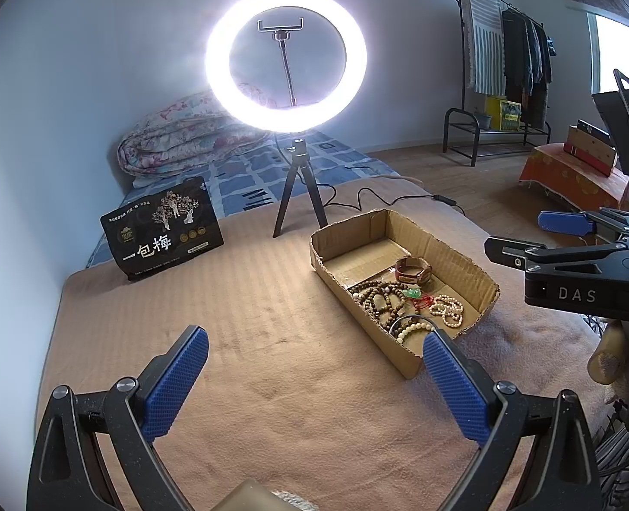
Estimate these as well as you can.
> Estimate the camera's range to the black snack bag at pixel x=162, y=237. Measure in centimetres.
46.9 cm.
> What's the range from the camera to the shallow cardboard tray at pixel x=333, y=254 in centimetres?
46.0 cm.
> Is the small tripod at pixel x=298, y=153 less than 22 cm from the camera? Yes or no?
No.
